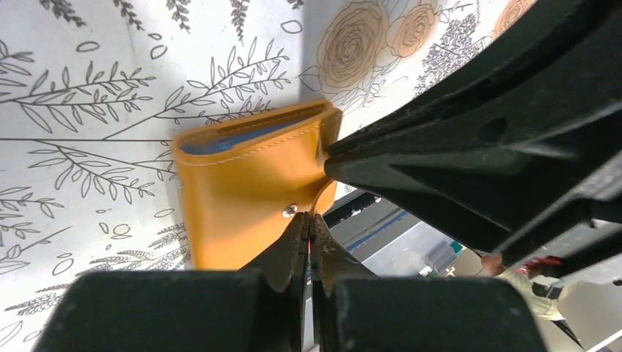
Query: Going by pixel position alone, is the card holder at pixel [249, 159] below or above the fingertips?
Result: above
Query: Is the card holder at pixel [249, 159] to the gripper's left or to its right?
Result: left
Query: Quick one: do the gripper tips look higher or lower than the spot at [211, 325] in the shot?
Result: higher
